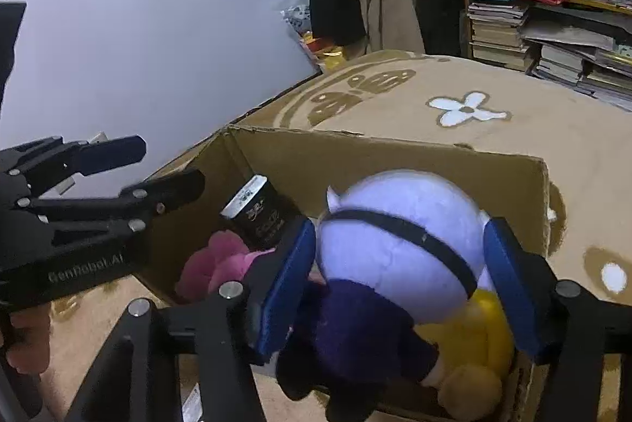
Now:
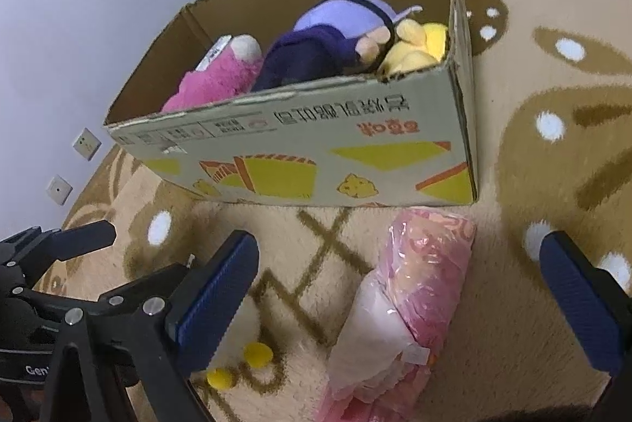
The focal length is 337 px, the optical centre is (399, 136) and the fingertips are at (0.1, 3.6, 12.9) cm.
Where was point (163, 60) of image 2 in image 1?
[197, 186]
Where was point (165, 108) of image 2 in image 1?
[188, 267]
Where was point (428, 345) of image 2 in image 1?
out of view
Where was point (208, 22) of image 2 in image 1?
[251, 155]
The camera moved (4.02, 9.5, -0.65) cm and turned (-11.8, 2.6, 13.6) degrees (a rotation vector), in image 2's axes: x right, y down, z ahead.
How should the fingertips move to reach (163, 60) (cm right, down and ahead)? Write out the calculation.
Same point in image 1: (197, 186)
Lens distortion: too large to triangulate
Estimated depth ≈ 22.9 cm
Right of the camera ≈ -20.1 cm
Down from the camera ≈ -6.4 cm
Offset = (right, down, depth) - fingertips = (-20.1, -6.4, 22.9) - (0.1, 3.6, 12.9) = (-20.2, -10.0, 10.0) cm
Would the fingertips close on that exact spot? no
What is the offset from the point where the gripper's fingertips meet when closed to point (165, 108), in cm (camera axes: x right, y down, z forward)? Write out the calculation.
Same point in image 1: (188, 267)
Lens distortion: too large to triangulate
Estimated depth ≈ 19.7 cm
Right of the camera ≈ -16.7 cm
Down from the camera ≈ -2.0 cm
Offset = (right, down, depth) - fingertips = (-16.7, -2.0, 19.7) - (0.1, 3.6, 12.9) = (-16.8, -5.6, 6.8) cm
Would the fingertips close on that exact spot? no
